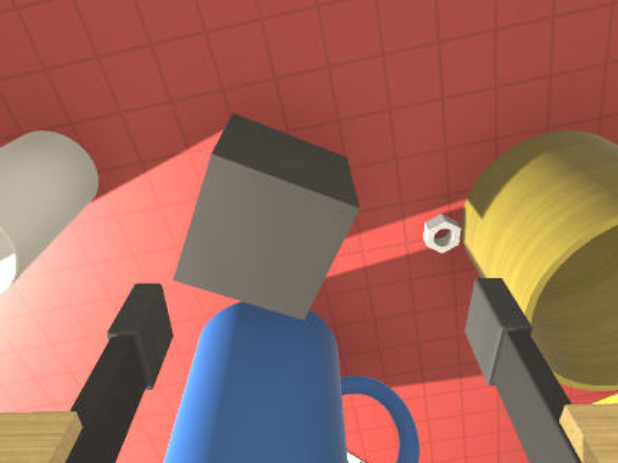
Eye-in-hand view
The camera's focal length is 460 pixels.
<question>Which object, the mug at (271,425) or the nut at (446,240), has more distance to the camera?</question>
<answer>The nut</answer>
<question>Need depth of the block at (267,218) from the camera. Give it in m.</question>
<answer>0.171 m</answer>
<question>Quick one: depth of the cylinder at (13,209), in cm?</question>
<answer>16.1 cm</answer>
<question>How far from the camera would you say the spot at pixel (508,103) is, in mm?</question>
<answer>207 mm</answer>
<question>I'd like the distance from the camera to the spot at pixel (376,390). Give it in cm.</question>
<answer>24.8 cm</answer>
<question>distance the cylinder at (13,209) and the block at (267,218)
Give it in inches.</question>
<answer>3.4 in</answer>
